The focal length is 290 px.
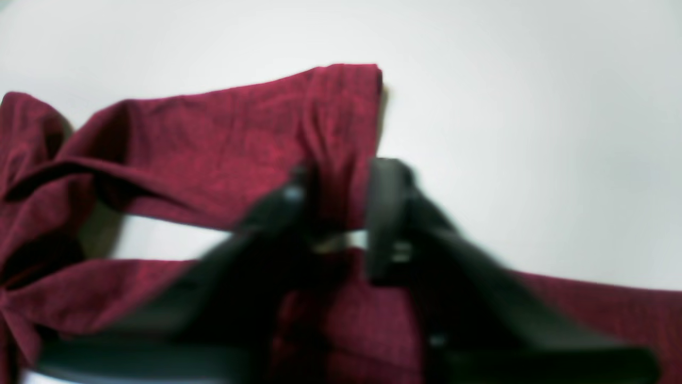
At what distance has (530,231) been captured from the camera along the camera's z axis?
113 millimetres

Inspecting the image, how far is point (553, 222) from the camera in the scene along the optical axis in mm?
113

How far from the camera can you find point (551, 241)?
0.365ft

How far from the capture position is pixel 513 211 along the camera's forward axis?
116 mm

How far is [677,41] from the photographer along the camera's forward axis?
4.98 inches

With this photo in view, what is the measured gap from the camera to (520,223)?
0.115m

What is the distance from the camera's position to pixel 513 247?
0.113 meters

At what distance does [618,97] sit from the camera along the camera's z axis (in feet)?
0.405

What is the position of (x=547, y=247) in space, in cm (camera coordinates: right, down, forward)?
(7.7, 2.0, 11.1)

